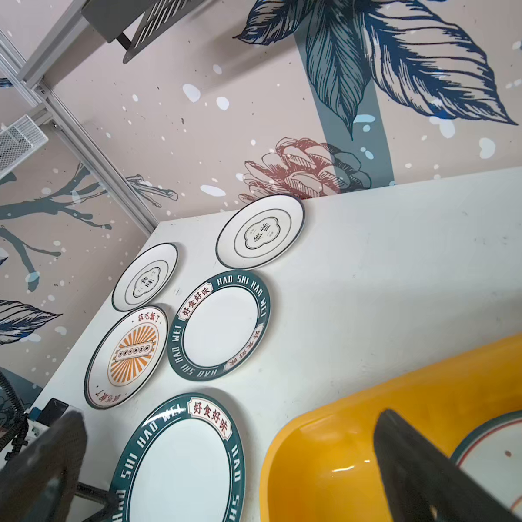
How far left/right must the TCP travel to sit in line with the lettered plate at (178,475)? left 6.2 centimetres
how far till the fingertips are even with the lettered plate at (178,475) 13.7 centimetres
in gripper frame, up/down to the lettered plate at (178,475)? down 27.7 centimetres
